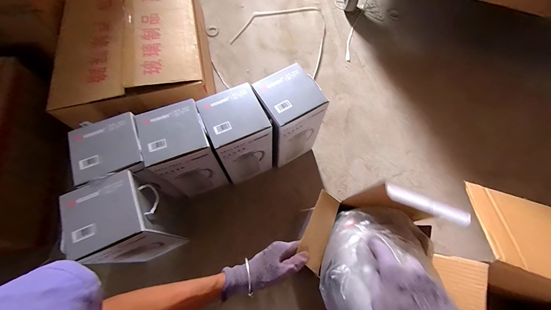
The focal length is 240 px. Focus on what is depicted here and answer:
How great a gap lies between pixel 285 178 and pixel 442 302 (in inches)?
23.73

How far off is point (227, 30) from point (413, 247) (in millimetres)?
1032

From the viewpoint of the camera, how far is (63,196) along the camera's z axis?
50.8 cm

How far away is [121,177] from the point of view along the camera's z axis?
0.527 m

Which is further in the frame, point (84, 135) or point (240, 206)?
point (240, 206)

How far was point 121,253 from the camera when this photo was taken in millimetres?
550

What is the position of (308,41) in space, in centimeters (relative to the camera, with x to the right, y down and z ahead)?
(14.3, -48.6, 104.6)

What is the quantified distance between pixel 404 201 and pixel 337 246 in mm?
124

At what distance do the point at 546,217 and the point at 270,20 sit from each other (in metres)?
1.108

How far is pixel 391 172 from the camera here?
2.770 ft

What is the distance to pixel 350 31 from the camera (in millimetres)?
1085

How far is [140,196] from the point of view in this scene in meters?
0.549

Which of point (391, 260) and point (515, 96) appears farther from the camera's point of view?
point (515, 96)

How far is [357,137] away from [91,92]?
0.830 metres

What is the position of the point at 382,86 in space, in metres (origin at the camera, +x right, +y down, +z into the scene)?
(0.438, -0.282, 1.002)

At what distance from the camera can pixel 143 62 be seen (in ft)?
2.172

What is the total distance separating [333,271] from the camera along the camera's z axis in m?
0.382

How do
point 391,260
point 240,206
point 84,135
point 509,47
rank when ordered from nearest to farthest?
point 391,260, point 84,135, point 240,206, point 509,47

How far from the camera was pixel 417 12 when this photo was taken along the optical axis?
110.2cm

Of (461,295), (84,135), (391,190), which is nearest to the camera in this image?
(391,190)

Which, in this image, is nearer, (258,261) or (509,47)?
(258,261)

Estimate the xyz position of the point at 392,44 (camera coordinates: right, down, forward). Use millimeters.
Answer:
(515, -487, 1073)

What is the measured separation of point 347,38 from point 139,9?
804 mm
